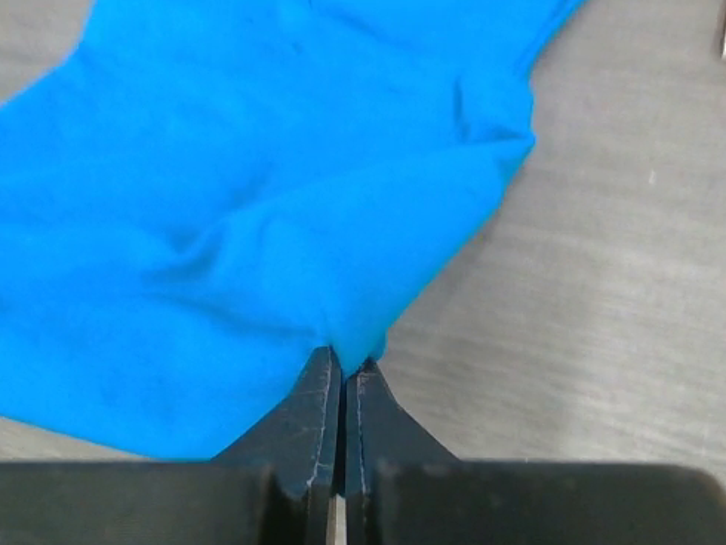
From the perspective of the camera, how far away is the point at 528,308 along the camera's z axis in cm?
23.8

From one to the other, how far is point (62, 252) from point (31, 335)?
33mm

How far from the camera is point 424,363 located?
24.1 cm

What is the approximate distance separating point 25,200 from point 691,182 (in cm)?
25.8

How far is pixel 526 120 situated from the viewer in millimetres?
234

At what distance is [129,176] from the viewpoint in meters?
0.23

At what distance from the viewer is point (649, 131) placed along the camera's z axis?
0.24 meters

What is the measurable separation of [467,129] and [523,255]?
56 mm

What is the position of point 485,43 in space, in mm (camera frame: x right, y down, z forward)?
(50, -94, 243)

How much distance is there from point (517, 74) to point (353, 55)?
6.8 cm

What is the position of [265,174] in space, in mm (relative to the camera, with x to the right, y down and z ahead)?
(-38, -39, 231)

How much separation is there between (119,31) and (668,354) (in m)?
0.27

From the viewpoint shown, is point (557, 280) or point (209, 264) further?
point (557, 280)

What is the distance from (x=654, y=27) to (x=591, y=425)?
0.551ft

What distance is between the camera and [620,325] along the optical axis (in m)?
0.23

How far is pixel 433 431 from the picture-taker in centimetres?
23.5

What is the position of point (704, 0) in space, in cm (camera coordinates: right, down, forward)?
(14.2, -11.3, 24.7)

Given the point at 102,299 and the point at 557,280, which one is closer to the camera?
the point at 102,299

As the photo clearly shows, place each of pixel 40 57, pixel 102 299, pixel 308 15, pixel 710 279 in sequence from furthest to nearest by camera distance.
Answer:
pixel 40 57
pixel 308 15
pixel 710 279
pixel 102 299

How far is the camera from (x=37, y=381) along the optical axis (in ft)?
0.61

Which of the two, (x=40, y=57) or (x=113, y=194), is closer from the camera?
(x=113, y=194)

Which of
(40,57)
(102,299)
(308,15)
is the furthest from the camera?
(40,57)

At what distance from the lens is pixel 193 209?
223mm
